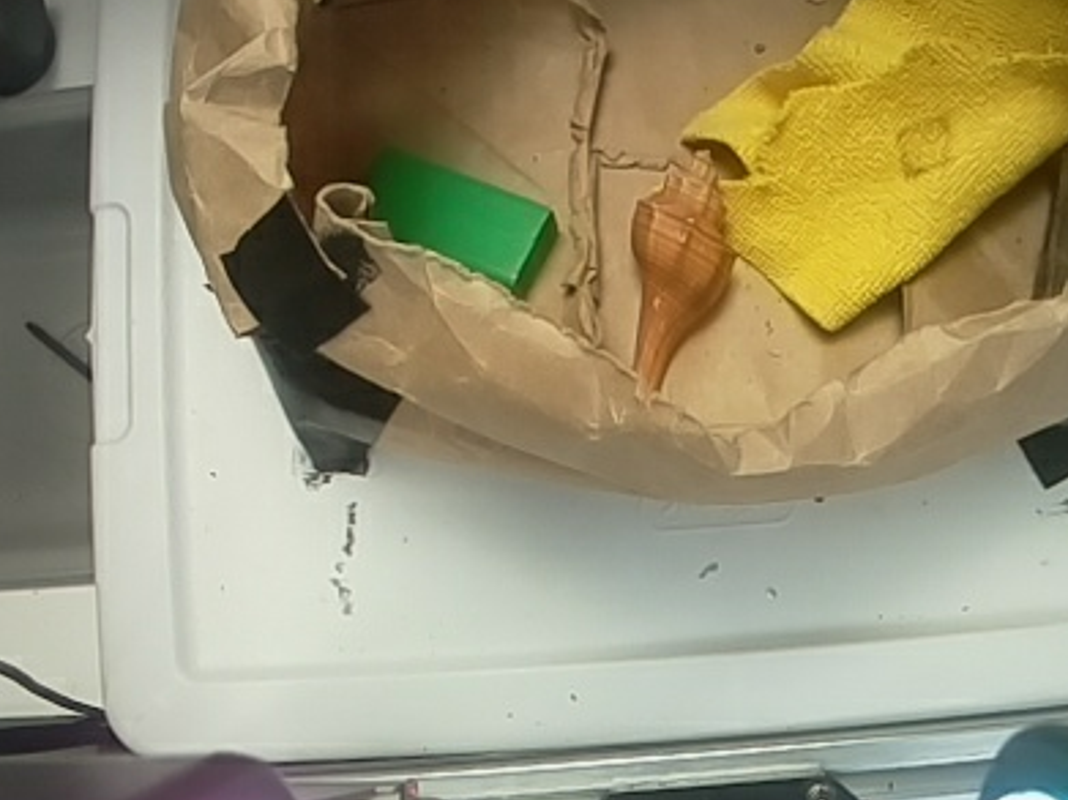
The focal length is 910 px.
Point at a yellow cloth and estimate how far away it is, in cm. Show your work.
Pixel: (930, 113)
Endpoints: (845, 5), (1011, 190)
Span in the image = sqrt((1011 - 845)**2 + (190 - 5)**2) = 249 px
Actual span ~ 8.1 cm
Depth = focal length * actual span / span in the image = 910 * 8.1 / 249 = 29.6 cm
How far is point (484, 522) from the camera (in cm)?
30.2
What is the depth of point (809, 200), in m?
0.294
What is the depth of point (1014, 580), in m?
0.296
